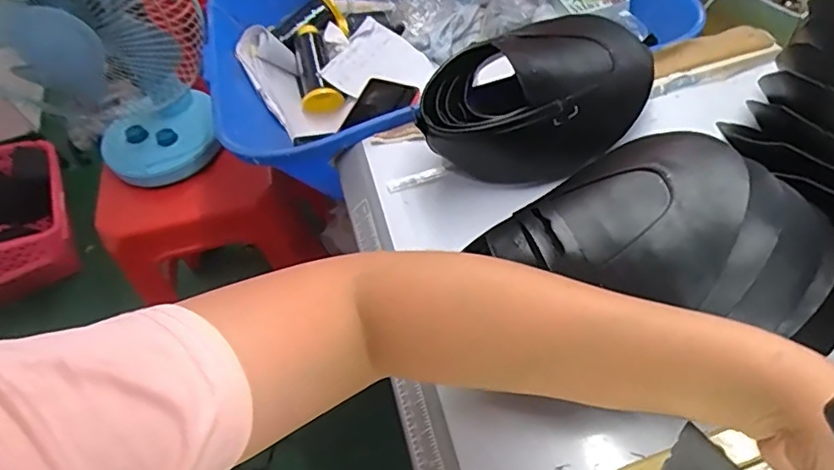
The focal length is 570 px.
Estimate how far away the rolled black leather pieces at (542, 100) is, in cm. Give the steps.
Edges: (427, 143), (653, 58)
Real size ≈ 24.7 cm
Size in the image = sqrt((653 - 427)^2 + (143 - 58)^2) = 241 px
Distance from the camera = focal length * real size / size in the image = 570 * 24.7 / 241 = 58.4 cm
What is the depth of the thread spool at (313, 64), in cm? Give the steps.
Edges: (309, 24), (323, 115)
Real size ≈ 14.2 cm
Size in the image = sqrt((323 - 309)^2 + (115 - 24)^2) = 92 px
Distance from the camera = focal length * real size / size in the image = 570 * 14.2 / 92 = 88.0 cm
